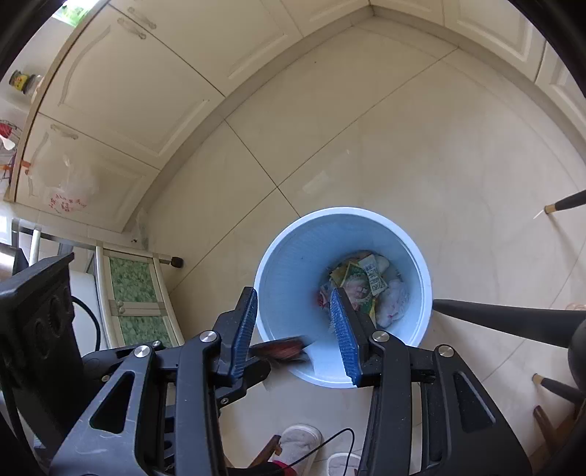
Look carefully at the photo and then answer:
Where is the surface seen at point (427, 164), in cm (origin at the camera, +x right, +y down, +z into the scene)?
(35.1, -18.0, 48.3)

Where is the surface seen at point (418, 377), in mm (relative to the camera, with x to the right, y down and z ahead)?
(48, 53, 62)

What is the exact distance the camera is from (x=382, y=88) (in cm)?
57.5

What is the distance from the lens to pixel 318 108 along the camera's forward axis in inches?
26.12

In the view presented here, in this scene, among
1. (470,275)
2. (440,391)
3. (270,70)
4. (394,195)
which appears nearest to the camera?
(440,391)

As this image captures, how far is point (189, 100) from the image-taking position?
2.229 feet

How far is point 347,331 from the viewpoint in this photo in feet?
0.292

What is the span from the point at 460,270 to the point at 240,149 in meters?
0.778

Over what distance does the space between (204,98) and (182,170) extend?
336mm

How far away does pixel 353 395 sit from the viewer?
44.9 centimetres

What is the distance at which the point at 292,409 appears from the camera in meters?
0.504

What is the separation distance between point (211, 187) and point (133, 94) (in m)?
0.474

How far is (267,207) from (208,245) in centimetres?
25.3

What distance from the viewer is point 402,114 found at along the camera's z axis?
1.750ft

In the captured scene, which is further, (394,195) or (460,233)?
(394,195)

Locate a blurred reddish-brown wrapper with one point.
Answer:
(284, 350)

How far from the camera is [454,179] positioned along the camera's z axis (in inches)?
17.43

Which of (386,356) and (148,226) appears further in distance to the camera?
(148,226)
